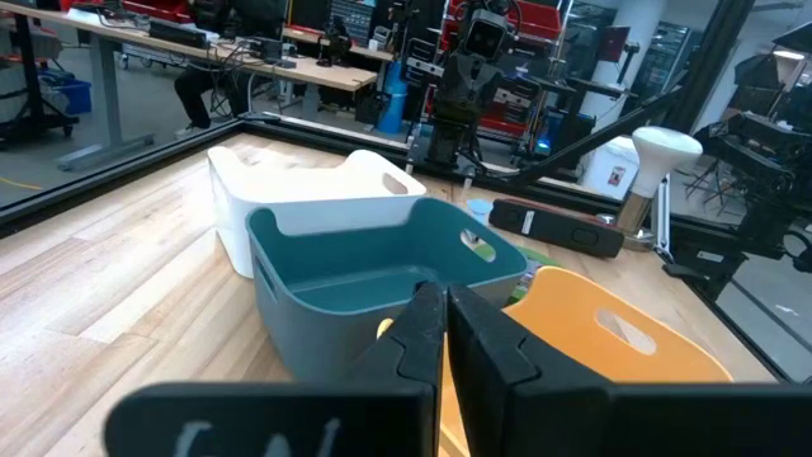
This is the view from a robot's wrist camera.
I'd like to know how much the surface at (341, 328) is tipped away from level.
84°
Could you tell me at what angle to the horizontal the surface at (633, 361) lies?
84°
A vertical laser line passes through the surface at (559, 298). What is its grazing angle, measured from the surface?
13°
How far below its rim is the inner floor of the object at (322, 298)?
3.2 inches
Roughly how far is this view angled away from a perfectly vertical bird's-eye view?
64°
